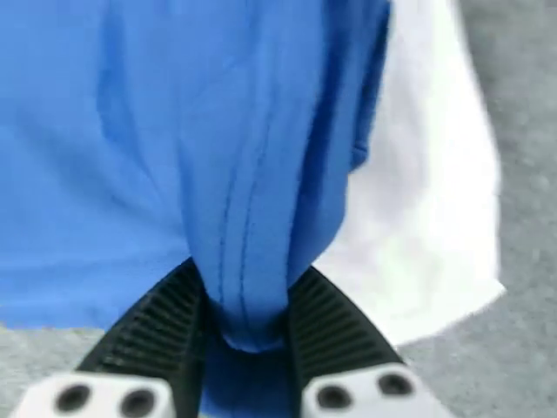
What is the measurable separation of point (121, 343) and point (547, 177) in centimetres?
23.7

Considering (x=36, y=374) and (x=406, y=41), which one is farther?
(x=36, y=374)

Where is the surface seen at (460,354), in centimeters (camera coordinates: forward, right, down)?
(25.4, 12.0, 9.6)

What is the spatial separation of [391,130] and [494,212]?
0.091 m

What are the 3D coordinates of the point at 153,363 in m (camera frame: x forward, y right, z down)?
(0.084, -0.025, 0.034)

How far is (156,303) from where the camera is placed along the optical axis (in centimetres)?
10.1

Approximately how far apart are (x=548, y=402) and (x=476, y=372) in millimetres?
61

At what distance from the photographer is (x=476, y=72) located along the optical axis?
208 mm

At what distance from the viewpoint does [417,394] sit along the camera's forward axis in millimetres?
75

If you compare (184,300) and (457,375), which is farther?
(457,375)

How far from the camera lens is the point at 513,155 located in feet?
0.724

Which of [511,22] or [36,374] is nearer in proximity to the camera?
[511,22]

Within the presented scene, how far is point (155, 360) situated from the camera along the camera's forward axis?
8.4 cm

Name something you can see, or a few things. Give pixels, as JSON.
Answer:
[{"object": "white shirt", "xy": [418, 201]}, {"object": "blue shirt", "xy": [166, 131]}]

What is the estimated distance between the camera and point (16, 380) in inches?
9.80

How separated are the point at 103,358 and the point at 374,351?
2.28 inches

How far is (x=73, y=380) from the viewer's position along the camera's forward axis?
7.5 centimetres

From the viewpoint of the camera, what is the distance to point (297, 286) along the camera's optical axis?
111mm
